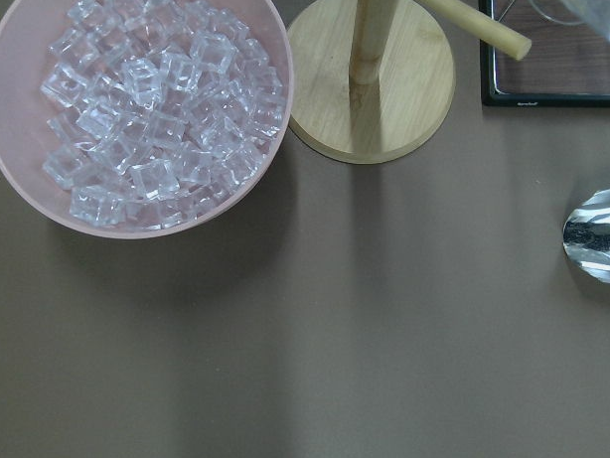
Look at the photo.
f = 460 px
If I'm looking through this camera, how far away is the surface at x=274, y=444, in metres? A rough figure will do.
Roughly 0.35 metres
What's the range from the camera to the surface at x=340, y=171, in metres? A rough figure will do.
Roughly 0.38 metres
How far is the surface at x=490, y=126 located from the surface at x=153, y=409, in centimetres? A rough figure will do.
Roughly 36 centimetres
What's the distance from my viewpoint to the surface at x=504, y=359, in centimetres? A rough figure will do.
Roughly 36 centimetres
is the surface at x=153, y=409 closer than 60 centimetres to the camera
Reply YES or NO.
YES
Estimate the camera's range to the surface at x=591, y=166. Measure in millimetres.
Roughly 377 millimetres
